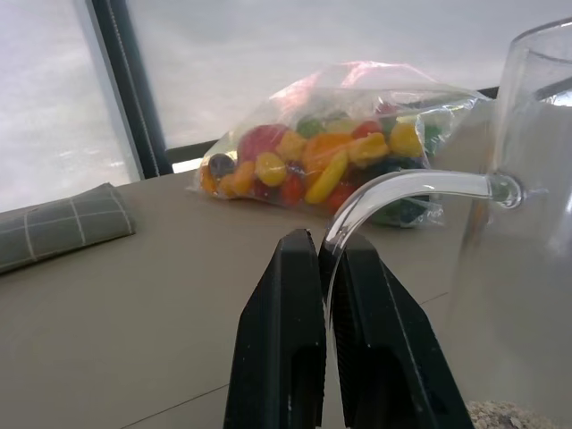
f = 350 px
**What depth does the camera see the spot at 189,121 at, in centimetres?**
69.9 cm

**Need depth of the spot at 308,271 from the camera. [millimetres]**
71 mm

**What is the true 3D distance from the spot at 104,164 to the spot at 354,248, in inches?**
27.5 in

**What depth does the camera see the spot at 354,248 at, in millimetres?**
77 mm

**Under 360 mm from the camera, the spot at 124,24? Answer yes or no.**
no

